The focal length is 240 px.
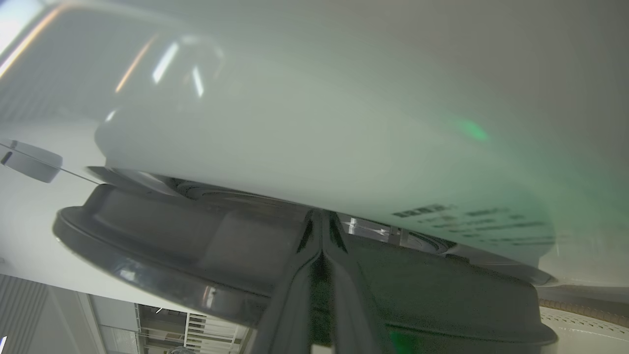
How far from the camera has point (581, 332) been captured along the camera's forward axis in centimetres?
36.1
